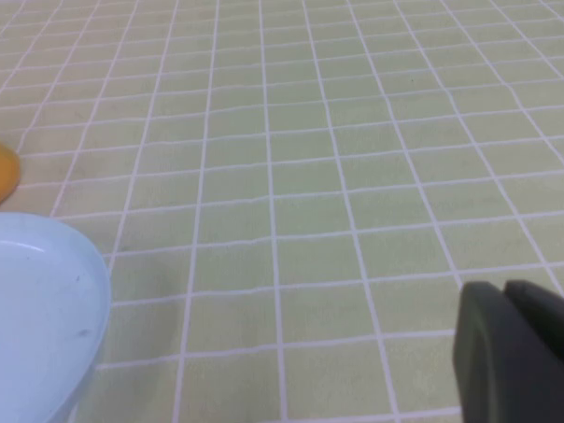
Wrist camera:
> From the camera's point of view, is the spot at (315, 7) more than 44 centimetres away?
yes
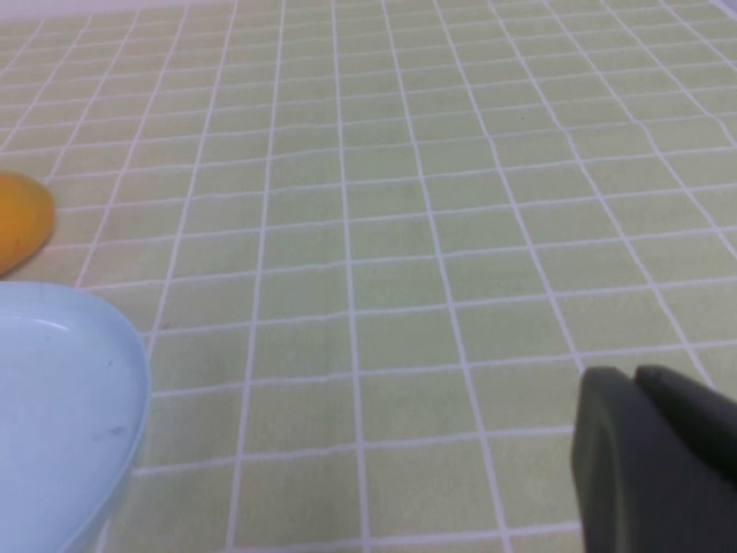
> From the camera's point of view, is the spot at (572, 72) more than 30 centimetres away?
yes
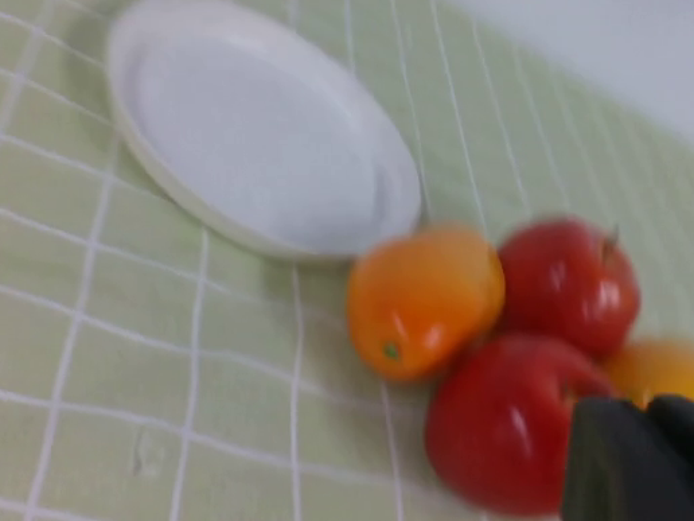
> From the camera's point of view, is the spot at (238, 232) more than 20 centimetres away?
yes
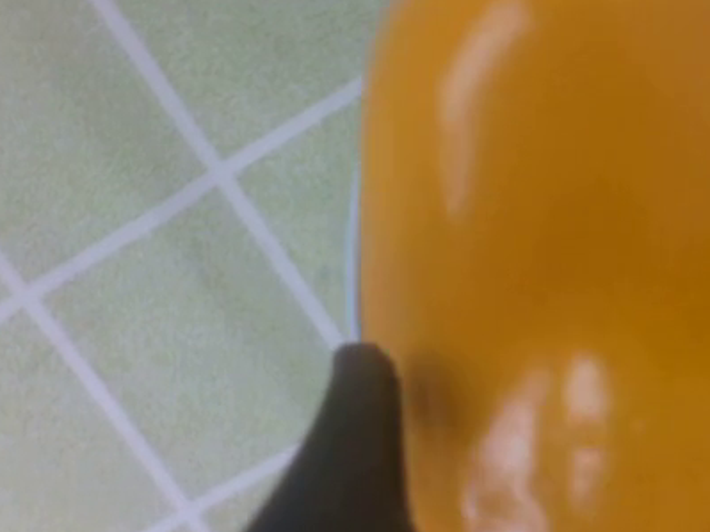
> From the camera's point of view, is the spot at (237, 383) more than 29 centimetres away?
no
